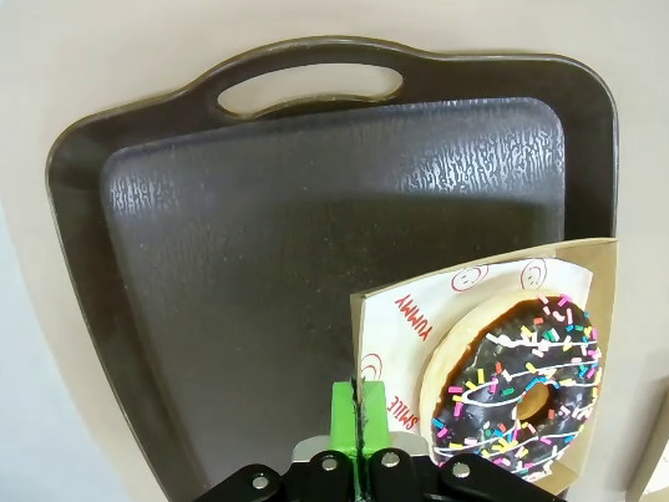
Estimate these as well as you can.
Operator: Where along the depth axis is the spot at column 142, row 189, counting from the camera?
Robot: That's 0.230 meters.
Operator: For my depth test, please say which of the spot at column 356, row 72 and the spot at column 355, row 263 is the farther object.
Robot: The spot at column 355, row 263 is farther.
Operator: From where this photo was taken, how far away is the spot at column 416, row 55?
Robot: The depth is 0.174 meters.
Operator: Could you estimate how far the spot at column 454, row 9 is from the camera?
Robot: Depth: 0.193 meters.
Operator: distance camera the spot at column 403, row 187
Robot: Estimated at 0.221 meters.
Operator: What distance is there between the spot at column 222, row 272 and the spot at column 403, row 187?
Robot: That's roughly 0.107 meters.
